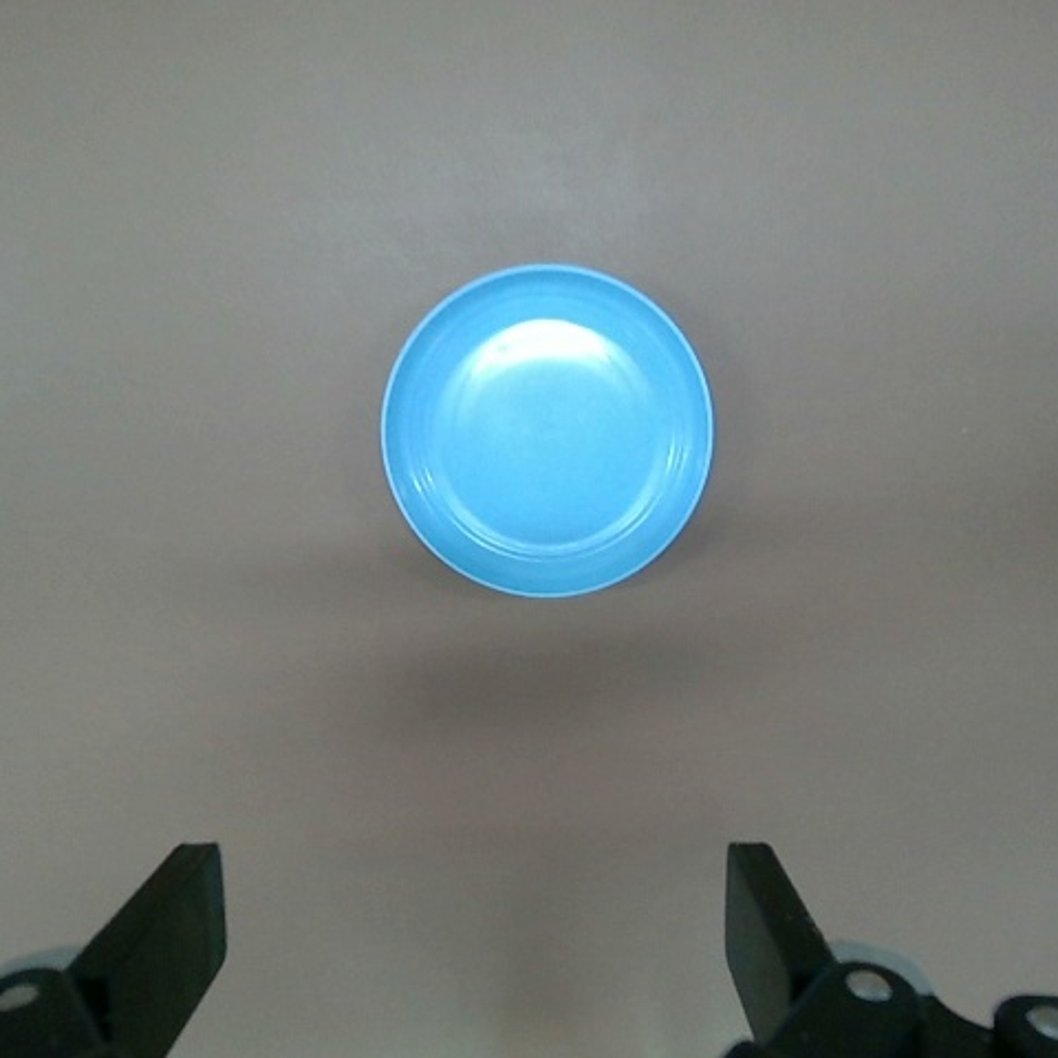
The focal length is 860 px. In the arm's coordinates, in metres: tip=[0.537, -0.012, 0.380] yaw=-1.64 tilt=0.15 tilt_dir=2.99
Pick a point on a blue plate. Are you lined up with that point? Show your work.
Blue plate: pixel (547, 406)
Where the gripper would land: (521, 497)
Offset right in the picture ≈ 0.016 m
Offset up in the picture ≈ 0.055 m
Picture right, in the arm's axes = (cos(yaw), sin(yaw)) = (cos(-1.64), sin(-1.64)) = (-0.069, -0.998)
Picture up, in the arm's axes = (-sin(yaw), cos(yaw)) = (0.998, -0.069)
Move = offset right × picture right + offset up × picture up = 0.016 × (-0.069, -0.998) + 0.055 × (0.998, -0.069) = (0.054, -0.020) m
New position = tip + move = (0.537, -0.012) + (0.054, -0.020) = (0.591, -0.032) m
Length of the move = √(0.054² + (-0.020)²) = 0.058 m
Lined up (within 0.02 m)? 0.058 ≥ 0.02, so no
